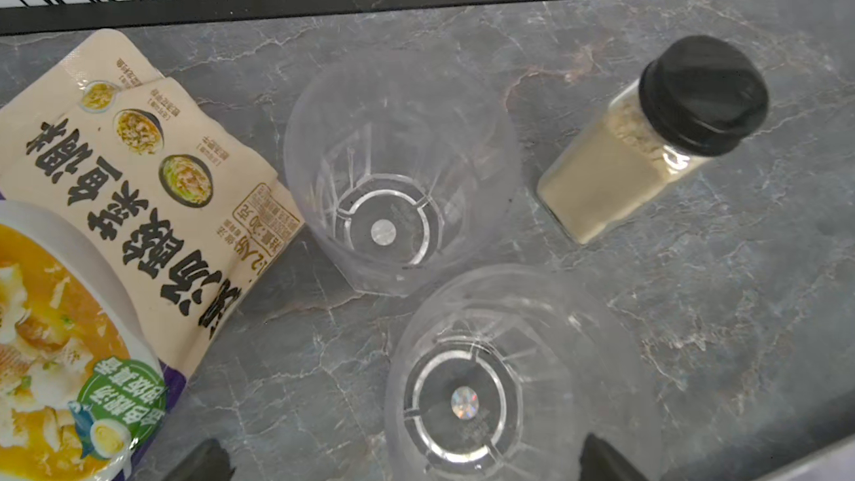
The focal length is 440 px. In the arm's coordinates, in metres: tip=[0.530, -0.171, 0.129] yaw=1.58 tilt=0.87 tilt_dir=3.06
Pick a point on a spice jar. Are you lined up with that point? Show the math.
Spice jar: at (646, 135)
Going straight down, the gripper lands at: (373, 434)
Error right in the picture ≈ 0.100 m
Error up in the picture ≈ 0.101 m
Picture right, in the arm's axes = (cos(yaw), sin(yaw)) = (cos(1.58), sin(1.58)) = (-0.009, 1.000)
Picture up, in the arm's axes = (-sin(yaw), cos(yaw)) = (-1.000, -0.009)
Move = error right × picture right + error up × picture up = 0.100 × (-0.009, 1.000) + 0.101 × (-1.000, -0.009) = (-0.102, 0.099) m
Goal = tip + move = (0.530, -0.171) + (-0.102, 0.099) = (0.428, -0.072) m
Distance to move = √((-0.102)² + 0.099²) = 0.142 m
Lined up (within 0.02 m)? 0.142 ≥ 0.02, so no
